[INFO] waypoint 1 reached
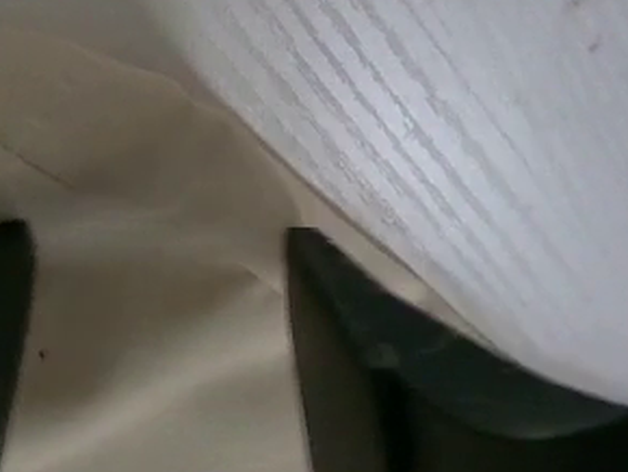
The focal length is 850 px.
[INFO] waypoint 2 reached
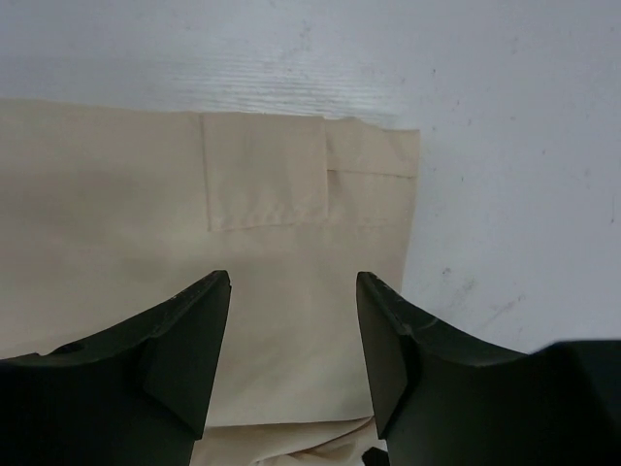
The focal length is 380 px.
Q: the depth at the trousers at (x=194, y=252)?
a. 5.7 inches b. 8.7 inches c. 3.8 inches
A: b. 8.7 inches
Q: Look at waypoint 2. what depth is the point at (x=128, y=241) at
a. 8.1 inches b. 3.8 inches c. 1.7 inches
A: a. 8.1 inches
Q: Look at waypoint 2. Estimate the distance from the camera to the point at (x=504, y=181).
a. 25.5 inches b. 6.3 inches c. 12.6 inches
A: c. 12.6 inches
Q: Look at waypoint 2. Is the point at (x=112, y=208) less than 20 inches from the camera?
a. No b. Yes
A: b. Yes
